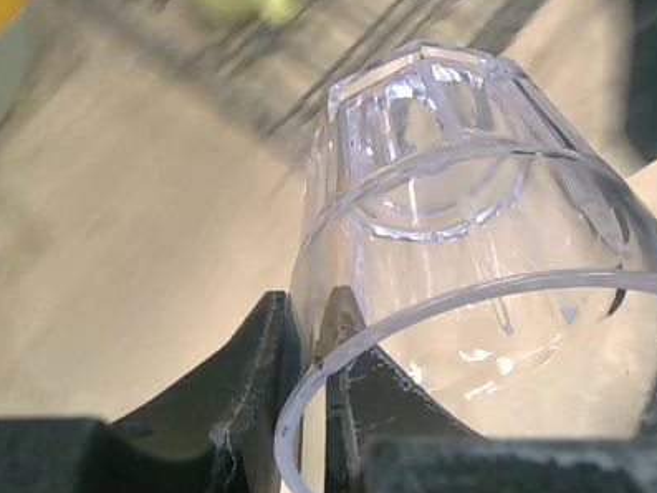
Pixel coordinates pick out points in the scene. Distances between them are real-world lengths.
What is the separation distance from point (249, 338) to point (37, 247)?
1.236 feet

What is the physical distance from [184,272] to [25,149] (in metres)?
0.150

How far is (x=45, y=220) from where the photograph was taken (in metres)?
0.446

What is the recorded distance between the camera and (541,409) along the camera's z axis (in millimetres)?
157

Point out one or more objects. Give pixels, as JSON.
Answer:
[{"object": "glass", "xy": [503, 209]}]

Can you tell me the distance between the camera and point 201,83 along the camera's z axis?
485mm

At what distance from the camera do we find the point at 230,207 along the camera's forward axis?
0.456m

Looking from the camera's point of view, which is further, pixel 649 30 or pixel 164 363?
pixel 164 363

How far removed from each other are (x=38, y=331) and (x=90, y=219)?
8.1cm

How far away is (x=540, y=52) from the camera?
509mm

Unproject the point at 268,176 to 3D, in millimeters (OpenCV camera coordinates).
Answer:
(-43, -51, 464)

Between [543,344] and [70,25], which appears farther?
[70,25]

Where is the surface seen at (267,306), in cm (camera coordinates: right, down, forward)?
(-1.2, 1.2, 13.1)

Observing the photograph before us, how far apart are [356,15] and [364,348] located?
452 millimetres

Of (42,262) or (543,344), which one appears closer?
(543,344)

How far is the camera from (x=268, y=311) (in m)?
0.128

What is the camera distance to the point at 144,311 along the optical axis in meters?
0.431

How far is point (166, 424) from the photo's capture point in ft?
0.250
